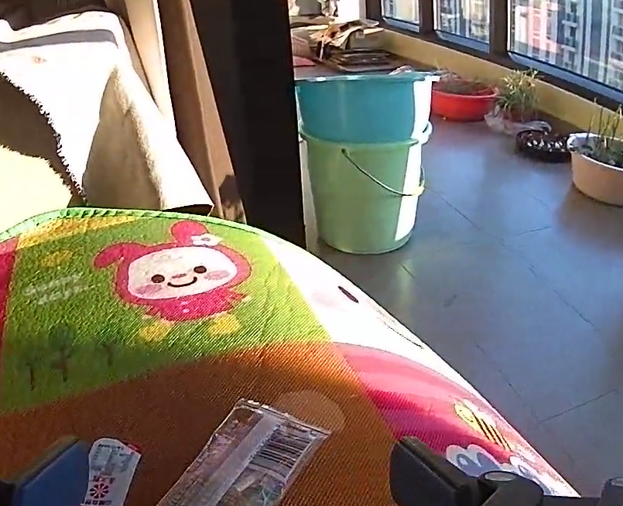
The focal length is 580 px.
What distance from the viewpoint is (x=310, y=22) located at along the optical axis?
3.582m

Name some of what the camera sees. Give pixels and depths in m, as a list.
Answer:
- mat [152, 266]: 0.380 m

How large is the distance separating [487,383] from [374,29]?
281.7 cm

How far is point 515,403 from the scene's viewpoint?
40.21 inches

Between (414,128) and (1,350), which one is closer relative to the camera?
(1,350)

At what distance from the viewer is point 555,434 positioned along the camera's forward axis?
0.947m

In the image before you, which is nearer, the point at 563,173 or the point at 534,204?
the point at 534,204

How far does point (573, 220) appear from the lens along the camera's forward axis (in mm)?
1629

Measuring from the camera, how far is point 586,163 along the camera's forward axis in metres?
1.722

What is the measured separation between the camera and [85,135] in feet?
1.997

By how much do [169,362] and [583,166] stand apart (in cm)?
177.9

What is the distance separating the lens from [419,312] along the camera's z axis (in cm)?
127.7

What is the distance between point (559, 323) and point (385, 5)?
305.7 cm

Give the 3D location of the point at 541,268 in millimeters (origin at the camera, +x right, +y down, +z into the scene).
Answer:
(595, 31, 1412)

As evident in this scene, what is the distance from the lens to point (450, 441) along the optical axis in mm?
271

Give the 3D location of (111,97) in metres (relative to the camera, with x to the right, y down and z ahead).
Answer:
(-0.217, -0.177, 0.601)

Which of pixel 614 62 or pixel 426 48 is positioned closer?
pixel 614 62

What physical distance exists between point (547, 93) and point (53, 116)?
2232 mm
